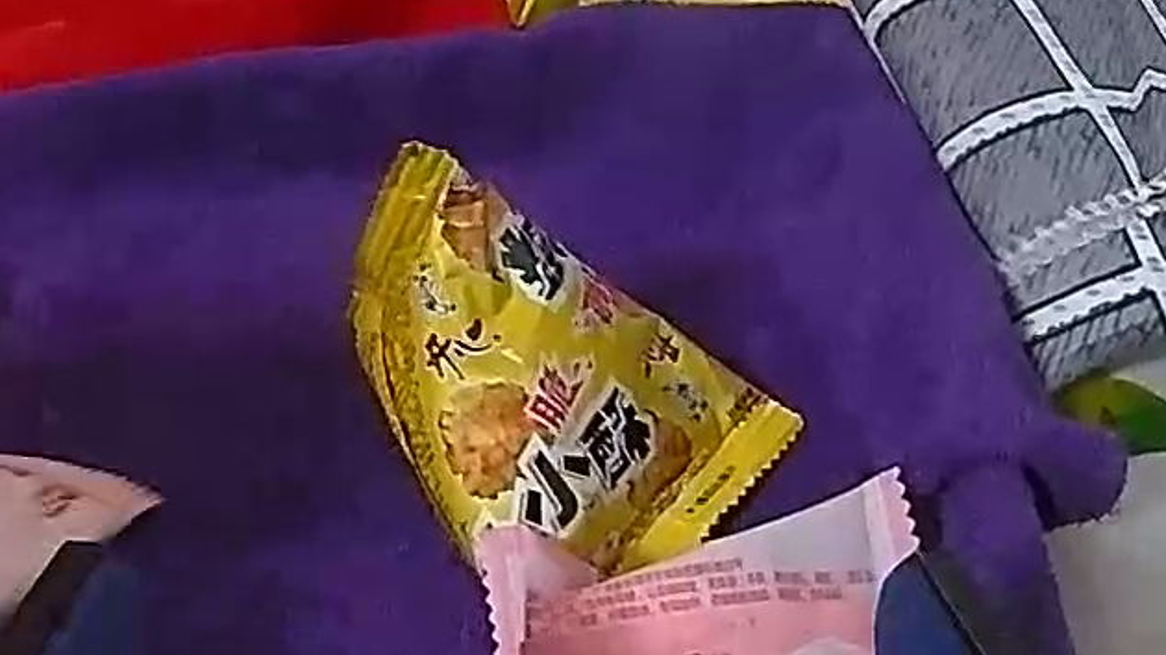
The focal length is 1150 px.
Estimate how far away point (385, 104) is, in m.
0.285
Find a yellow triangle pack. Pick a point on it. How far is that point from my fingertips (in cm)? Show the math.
Where the fingertips would meet: at (518, 576), depth ≈ 12.9 cm
Yellow triangle pack: at (561, 382), depth ≈ 18.8 cm
Forward = object depth - fingertip depth = 18.8 - 12.9 = 5.9 cm
Right of the fingertips ≈ 0.8 cm
Down from the fingertips ≈ -1.7 cm
Total distance = √(forward² + right² + down²) = √(5.9² + 0.8² + (-1.7)²) = 6.2 cm
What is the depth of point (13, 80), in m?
0.303
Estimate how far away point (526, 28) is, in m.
0.281
